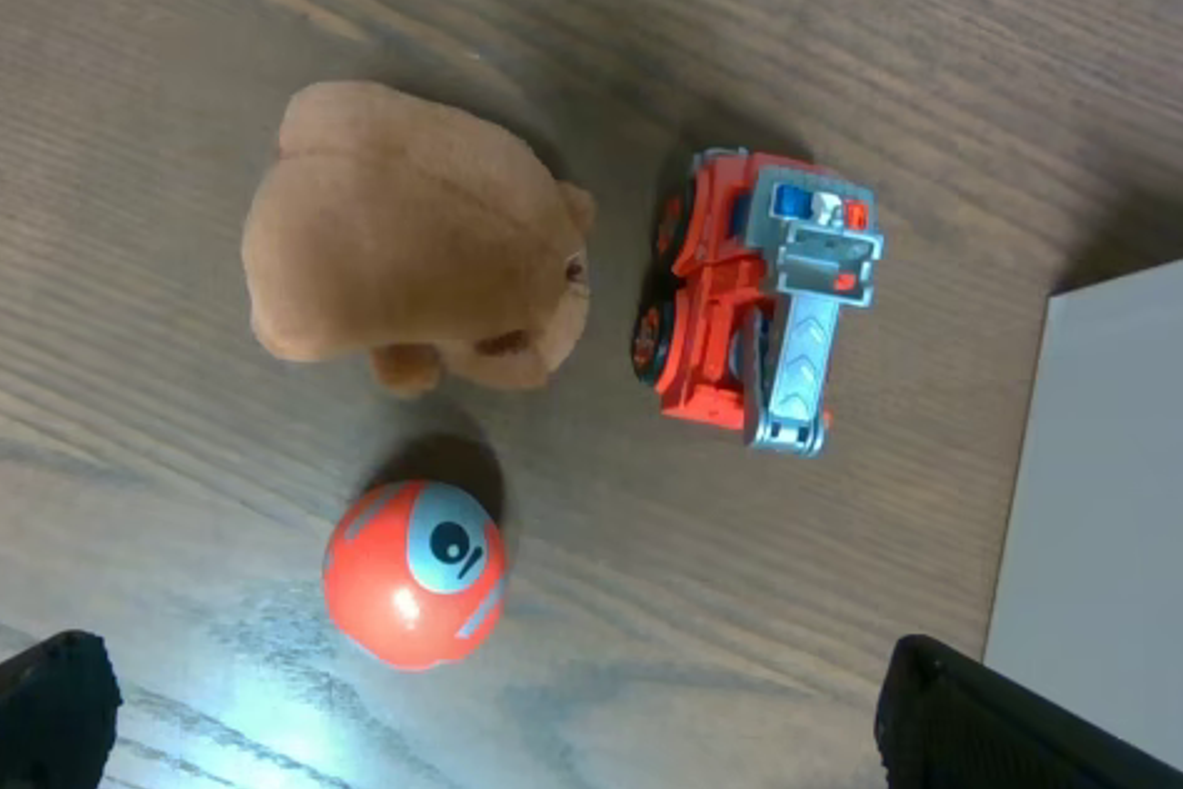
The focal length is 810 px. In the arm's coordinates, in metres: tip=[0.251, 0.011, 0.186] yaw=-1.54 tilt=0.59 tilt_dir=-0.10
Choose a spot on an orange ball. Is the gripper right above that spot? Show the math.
Orange ball: at (415, 560)
Spot straight below the gripper: (435, 568)
Error right in the picture ≈ -0.006 m
Error up in the picture ≈ 0.002 m
Picture right, in the arm's axes = (cos(yaw), sin(yaw)) = (cos(-1.54), sin(-1.54)) = (0.031, -1.000)
Picture up, in the arm's axes = (-sin(yaw), cos(yaw)) = (1.000, 0.031)
Move = error right · picture right + error up · picture up = -0.006 · (0.031, -1.000) + 0.002 · (1.000, 0.031) = (0.002, 0.006) m
Target = tip + move = (0.251, 0.011) + (0.002, 0.006) = (0.253, 0.017) m
Distance to move = √(0.002² + 0.006²) = 0.006 m
Lined up (within 0.02 m)? 0.006 < 0.02, so yes
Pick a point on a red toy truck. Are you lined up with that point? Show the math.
Red toy truck: at (769, 240)
Spot straight below the gripper: (435, 568)
Error right in the picture ≈ 0.094 m
Error up in the picture ≈ 0.095 m
Picture right, in the arm's axes = (cos(yaw), sin(yaw)) = (cos(-1.54), sin(-1.54)) = (0.031, -1.000)
Picture up, in the arm's axes = (-sin(yaw), cos(yaw)) = (1.000, 0.031)
Move = error right · picture right + error up · picture up = 0.094 · (0.031, -1.000) + 0.095 · (1.000, 0.031) = (0.098, -0.091) m
Target = tip + move = (0.251, 0.011) + (0.098, -0.091) = (0.349, -0.080) m
Distance to move = √(0.098² + (-0.091)²) = 0.134 m
Lined up (within 0.02 m)? 0.134 ≥ 0.02, so no
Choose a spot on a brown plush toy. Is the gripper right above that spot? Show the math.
Brown plush toy: at (415, 223)
Spot straight below the gripper: (435, 568)
Error right in the picture ≈ -0.008 m
Error up in the picture ≈ 0.091 m
Picture right, in the arm's axes = (cos(yaw), sin(yaw)) = (cos(-1.54), sin(-1.54)) = (0.031, -1.000)
Picture up, in the arm's axes = (-sin(yaw), cos(yaw)) = (1.000, 0.031)
Move = error right · picture right + error up · picture up = -0.008 · (0.031, -1.000) + 0.091 · (1.000, 0.031) = (0.091, 0.011) m
Target = tip + move = (0.251, 0.011) + (0.091, 0.011) = (0.342, 0.022) m
Distance to move = √(0.091² + 0.011²) = 0.092 m
Lined up (within 0.02 m)? 0.092 ≥ 0.02, so no
